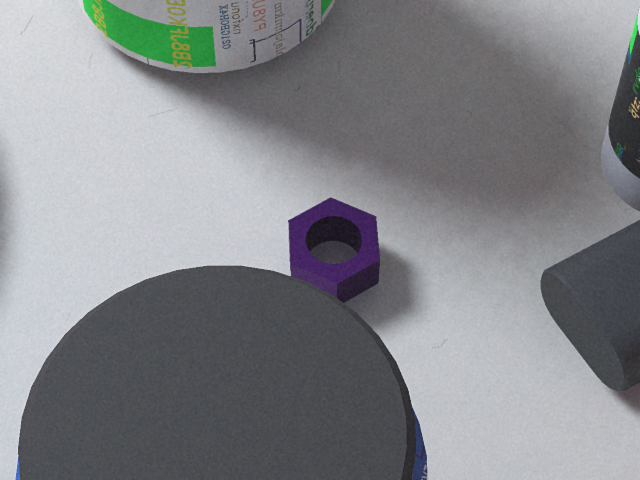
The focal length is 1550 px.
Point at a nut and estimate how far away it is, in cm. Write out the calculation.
Position in the image: (342, 229)
Opposite edges: (289, 252), (378, 248)
Size in the image = √((378 − 289)² + (252 − 248)²) = 89 px
Real size ≈ 2.6 cm
Depth = focal length × real size ÷ size in the image = 1550 × 2.6 ÷ 89 = 45.3 cm
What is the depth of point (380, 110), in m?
0.489
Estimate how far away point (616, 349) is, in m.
0.419
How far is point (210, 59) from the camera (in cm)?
48.4
